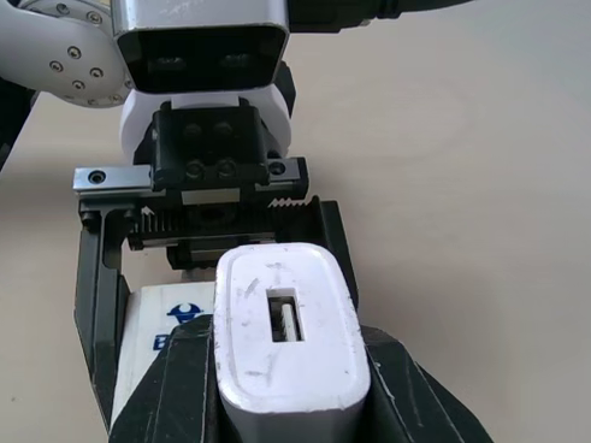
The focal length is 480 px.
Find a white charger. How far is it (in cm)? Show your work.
Pixel: (289, 352)
Edges: (221, 396), (369, 385)
Apparent size = sqrt((369 - 221)^2 + (396 - 385)^2) = 148 px
Actual size ≈ 2.1 cm
Distance = focal length * actual size / apparent size = 480 * 2.1 / 148 = 6.8 cm
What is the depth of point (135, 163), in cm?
18.3
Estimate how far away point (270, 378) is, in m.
0.069
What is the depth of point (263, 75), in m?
0.135
